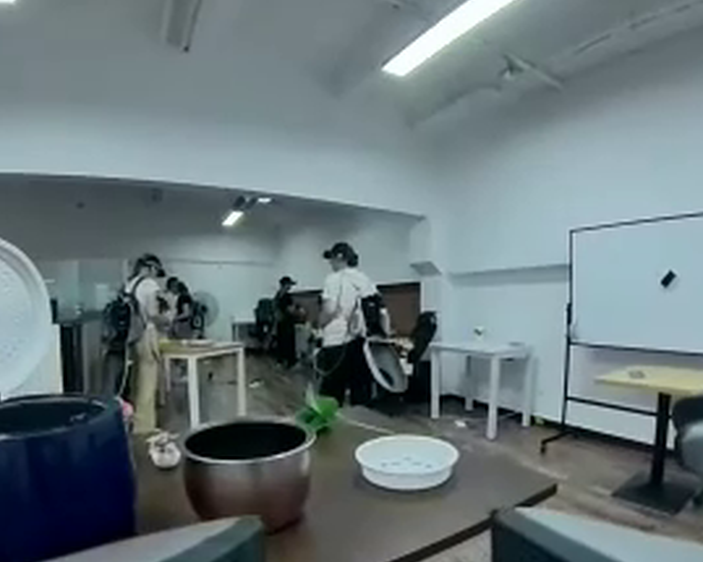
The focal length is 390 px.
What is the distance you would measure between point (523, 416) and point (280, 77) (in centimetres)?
390.4

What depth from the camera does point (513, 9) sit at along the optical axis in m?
2.489

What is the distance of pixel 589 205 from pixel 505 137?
1.141m

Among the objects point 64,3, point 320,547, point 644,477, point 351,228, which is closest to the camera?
point 320,547

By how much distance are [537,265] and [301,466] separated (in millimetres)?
3209

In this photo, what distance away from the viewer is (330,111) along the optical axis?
3.819 meters

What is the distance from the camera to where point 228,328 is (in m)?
6.160

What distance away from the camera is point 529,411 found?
3.254 meters

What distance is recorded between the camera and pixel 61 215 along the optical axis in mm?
5175

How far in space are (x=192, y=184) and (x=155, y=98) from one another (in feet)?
2.686

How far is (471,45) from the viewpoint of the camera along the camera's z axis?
9.726ft

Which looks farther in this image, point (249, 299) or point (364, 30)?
point (249, 299)

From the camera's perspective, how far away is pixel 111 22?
282.9 cm

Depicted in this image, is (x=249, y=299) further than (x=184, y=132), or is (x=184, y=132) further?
(x=249, y=299)

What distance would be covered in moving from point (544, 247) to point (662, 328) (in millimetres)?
1246

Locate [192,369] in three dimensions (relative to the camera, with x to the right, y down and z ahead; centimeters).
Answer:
(-130.6, 70.8, 305.3)

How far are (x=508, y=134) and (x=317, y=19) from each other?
6.537 feet

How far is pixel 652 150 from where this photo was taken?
238.3cm

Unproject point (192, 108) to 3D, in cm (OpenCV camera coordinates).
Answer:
(-137.2, -150.2, 320.4)

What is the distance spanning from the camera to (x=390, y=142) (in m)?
4.123

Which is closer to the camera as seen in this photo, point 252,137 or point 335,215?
point 252,137

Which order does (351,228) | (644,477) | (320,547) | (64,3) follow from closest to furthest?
1. (320,547)
2. (644,477)
3. (64,3)
4. (351,228)

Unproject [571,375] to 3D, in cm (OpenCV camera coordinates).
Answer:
(181.3, 75.6, 292.1)
